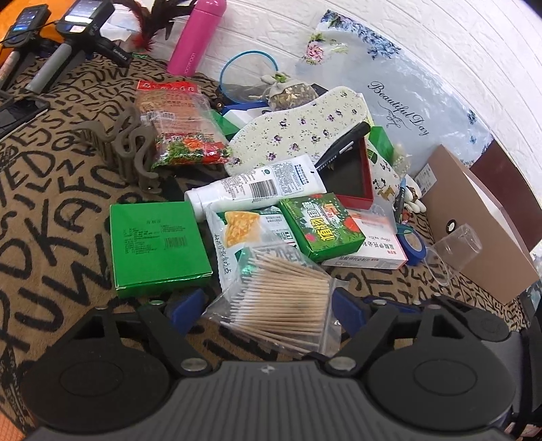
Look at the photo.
Q1. Quick one: depth of the letter-print cloth @ <50, 210>?
A: 6.9 centimeters
B: 3.5 centimeters
C: 1.7 centimeters
D: 13.8 centimeters
A1. D: 13.8 centimeters

Q2. Which object, the white brick wall @ <271, 30> or point <367, 277>, has more distance to the camera?
A: the white brick wall @ <271, 30>
B: point <367, 277>
A2. A: the white brick wall @ <271, 30>

Q3. Tell me how far it is between point <407, 237> and the letter-print cloth @ <50, 210>.
A: 37.7 centimeters
B: 22.8 centimeters
A3. A: 37.7 centimeters

Q4. I need to know which of point <97, 110> and point <291, 20> is farther from the camera.
A: point <97, 110>
B: point <291, 20>
A4. B: point <291, 20>

Q5. How far away from the viewer does point <407, 237> sit?
A: 64.0 centimeters
B: 29.1 centimeters
A5. B: 29.1 centimeters

Q6. Please estimate how far point <367, 277> lies from point <185, 204>.
A: 77.3 centimeters
B: 37.4 centimeters
C: 18.1 centimeters
D: 159.6 centimeters
A6. C: 18.1 centimeters

Q7. Depth-wise, point <129, 128> or point <344, 118>: which comes first?
A: point <344, 118>
B: point <129, 128>
A7. B: point <129, 128>

Q8. Depth to point <185, 204>, please.
A: 17.0 centimeters
B: 36.1 centimeters
A8. A: 17.0 centimeters

